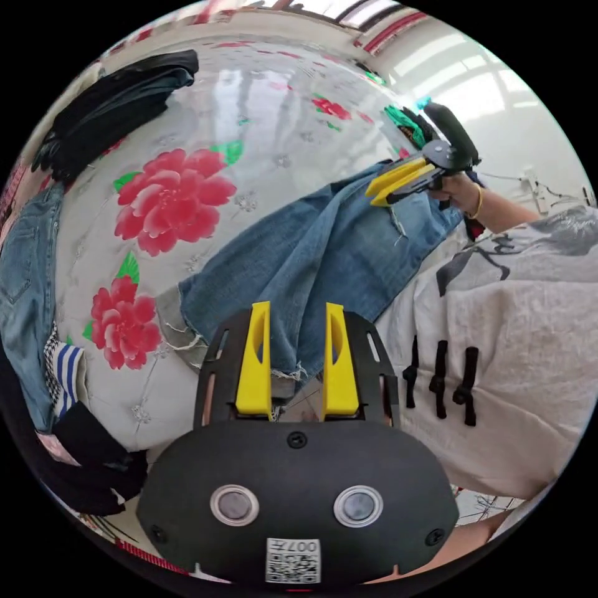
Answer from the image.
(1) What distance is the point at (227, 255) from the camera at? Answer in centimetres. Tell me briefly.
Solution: About 20.3 cm from the camera.
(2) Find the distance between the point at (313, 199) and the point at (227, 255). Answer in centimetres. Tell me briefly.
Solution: Looks like 16.1 cm.
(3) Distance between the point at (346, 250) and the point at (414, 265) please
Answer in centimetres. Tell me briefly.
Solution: Approximately 16.8 cm.
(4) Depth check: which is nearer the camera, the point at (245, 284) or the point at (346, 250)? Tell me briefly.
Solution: The point at (245, 284) is nearer the lens.
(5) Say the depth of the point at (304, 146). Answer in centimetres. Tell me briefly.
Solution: Its depth is about 26.4 cm.
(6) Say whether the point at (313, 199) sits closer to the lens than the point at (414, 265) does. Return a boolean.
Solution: true
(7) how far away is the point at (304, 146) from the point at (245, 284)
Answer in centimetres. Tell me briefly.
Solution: The distance is about 30.1 cm.
